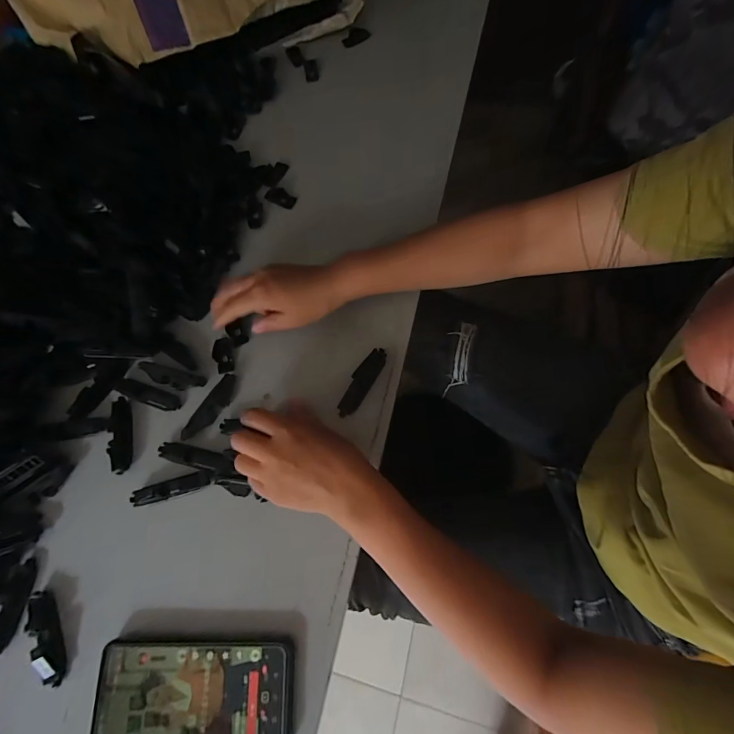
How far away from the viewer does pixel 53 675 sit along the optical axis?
1.104 ft

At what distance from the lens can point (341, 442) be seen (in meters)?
0.339

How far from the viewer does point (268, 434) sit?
32.5 centimetres

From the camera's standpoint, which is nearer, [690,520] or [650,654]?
[650,654]

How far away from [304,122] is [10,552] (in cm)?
60.7

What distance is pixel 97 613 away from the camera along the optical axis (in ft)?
1.162

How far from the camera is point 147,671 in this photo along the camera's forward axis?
12.84 inches

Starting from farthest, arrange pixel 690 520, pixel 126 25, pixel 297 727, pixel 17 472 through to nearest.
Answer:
pixel 126 25 > pixel 17 472 > pixel 297 727 > pixel 690 520

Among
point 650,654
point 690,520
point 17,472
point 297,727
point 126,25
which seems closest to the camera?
point 650,654

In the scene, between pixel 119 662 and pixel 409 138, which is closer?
pixel 119 662

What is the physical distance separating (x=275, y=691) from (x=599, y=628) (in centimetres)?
33.6

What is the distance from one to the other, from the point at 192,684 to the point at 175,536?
0.131 m

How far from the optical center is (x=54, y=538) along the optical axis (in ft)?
1.264

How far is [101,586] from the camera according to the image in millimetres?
364

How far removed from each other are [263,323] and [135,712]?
355mm

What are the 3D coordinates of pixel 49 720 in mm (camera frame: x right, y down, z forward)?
(-279, 311, 333)

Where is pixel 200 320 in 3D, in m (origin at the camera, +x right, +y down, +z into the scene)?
(-0.197, -0.055, 0.449)

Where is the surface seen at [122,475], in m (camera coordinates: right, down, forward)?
(-0.255, 0.113, 0.395)

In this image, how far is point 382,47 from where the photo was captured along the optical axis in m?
0.589

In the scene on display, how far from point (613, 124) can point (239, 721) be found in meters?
0.971

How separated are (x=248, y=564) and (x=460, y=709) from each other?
0.680 meters

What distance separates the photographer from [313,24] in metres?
0.576
